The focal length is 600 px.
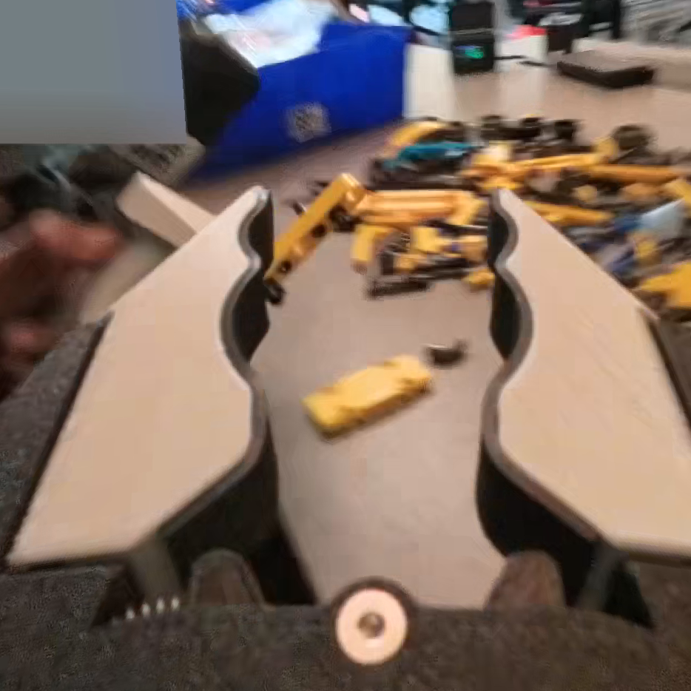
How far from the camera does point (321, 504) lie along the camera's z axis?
25.2 cm

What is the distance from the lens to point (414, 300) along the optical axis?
35.7 centimetres

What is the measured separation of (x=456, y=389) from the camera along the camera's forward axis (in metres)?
0.288

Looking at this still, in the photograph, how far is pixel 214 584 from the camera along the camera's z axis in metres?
0.064

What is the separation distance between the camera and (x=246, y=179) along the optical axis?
0.583 meters

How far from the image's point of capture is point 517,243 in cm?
10.9

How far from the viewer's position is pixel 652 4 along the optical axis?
12.154 ft

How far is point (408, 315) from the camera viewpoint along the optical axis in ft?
1.131

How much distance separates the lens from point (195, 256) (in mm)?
109
